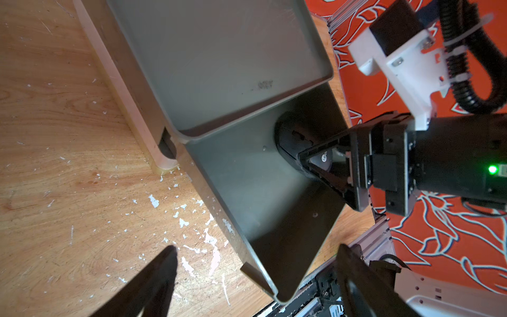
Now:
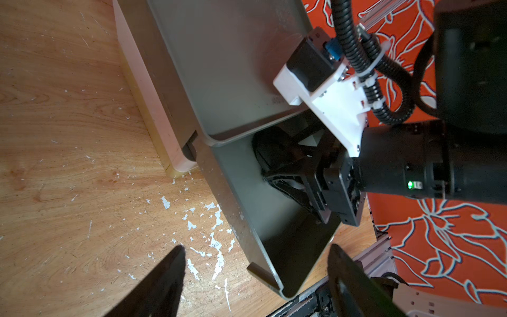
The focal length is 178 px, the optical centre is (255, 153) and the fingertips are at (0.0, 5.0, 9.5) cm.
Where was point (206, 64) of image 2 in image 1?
[174, 44]
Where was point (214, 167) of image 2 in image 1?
[192, 166]
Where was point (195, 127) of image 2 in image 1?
[163, 123]
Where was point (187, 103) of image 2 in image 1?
[151, 94]
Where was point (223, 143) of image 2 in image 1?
[199, 139]
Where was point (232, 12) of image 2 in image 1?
out of view
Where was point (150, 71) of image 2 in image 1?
[113, 58]
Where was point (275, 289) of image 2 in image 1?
[269, 293]
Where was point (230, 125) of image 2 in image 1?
[210, 116]
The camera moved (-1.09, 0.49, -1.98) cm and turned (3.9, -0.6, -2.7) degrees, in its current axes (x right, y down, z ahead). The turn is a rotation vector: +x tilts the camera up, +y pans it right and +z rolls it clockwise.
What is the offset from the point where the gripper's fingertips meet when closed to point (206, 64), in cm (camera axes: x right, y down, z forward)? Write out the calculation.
In image 1: (174, 44)
Lens distortion: small
Without the rotation = (174, 44) rotated by (-3.9, 0.6, 2.7) degrees = (184, 57)
Disparity in x = 184 - 206 = -22 px
Pixels from centre = 184 - 255 = -71 px
Depth = (focal length * move right - pixels from centre * move ahead) / disparity = (178 * (-1.09) - (-71) * (-1.98)) / (-22) = (-194.02 - 140.58) / (-22) = -334.6 / (-22) = 15.2 cm
Right of the camera: about -4.3 cm
Down from the camera: about -7.2 cm
Offset = (right, down, depth) - fingertips = (-4.3, -7.2, 15.2) - (0.0, 5.0, 9.5) = (-4.3, -12.2, 5.7) cm
Between the fingers? no
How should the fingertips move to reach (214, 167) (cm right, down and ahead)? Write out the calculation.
In image 1: (192, 166)
Lens distortion: small
Without the rotation = (192, 166) rotated by (-3.9, 0.6, 2.7) degrees = (193, 175)
Disparity in x = 193 - 214 = -21 px
Pixels from centre = 193 - 255 = -62 px
Depth = (focal length * move right - pixels from centre * move ahead) / disparity = (178 * (-1.09) - (-62) * (-1.98)) / (-21) = (-194.02 - 122.76) / (-21) = -316.78 / (-21) = 15.1 cm
Right of the camera = (x - centre x) * depth / focal length = (214 - 255) * 15.1 / 178 = -3.5 cm
Down from the camera = (y - centre y) * depth / focal length = (167 - 153) * 15.1 / 178 = 1.2 cm
Offset = (right, down, depth) - fingertips = (-3.5, 1.2, 15.1) - (0.0, 5.0, 9.5) = (-3.5, -3.8, 5.6) cm
Between the fingers? no
